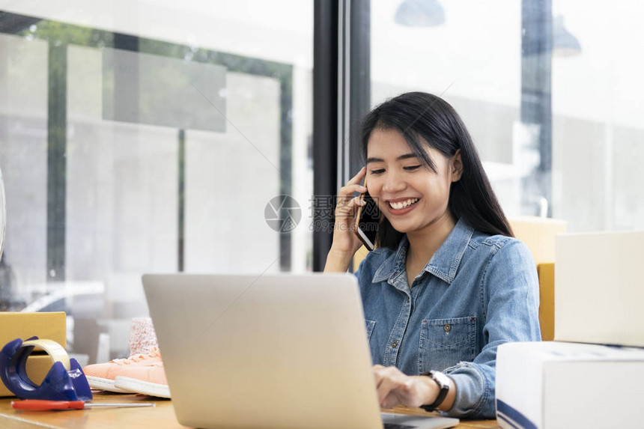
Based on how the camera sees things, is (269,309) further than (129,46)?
No

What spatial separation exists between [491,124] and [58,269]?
58.1 inches

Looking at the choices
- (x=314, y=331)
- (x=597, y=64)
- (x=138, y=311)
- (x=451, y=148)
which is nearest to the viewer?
(x=314, y=331)

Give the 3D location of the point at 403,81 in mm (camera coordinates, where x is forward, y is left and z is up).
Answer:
(2480, -299, 490)

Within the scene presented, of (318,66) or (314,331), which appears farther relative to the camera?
(318,66)

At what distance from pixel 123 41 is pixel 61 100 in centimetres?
30

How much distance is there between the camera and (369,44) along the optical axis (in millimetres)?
2605

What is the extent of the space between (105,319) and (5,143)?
651 millimetres

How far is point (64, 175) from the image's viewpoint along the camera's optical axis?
2.21 m

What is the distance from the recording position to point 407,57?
2457 millimetres

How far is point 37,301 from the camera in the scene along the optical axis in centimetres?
215

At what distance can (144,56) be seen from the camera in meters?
2.37

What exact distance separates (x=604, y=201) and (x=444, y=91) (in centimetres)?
57

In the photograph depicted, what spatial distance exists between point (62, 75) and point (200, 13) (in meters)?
0.58

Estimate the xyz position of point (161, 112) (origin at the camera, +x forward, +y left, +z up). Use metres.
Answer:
(2.40, 0.57, 0.36)

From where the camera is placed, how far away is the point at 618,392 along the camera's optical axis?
0.72 m

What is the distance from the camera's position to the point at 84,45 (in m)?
2.25

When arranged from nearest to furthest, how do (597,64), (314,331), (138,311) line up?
(314,331)
(597,64)
(138,311)

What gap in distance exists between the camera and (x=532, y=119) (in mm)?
2031

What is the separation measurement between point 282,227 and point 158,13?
0.93 metres

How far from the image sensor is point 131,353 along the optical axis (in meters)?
1.31

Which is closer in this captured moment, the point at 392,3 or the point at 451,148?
the point at 451,148

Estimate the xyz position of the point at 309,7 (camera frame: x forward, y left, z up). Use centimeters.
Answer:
(274, 5, 84)
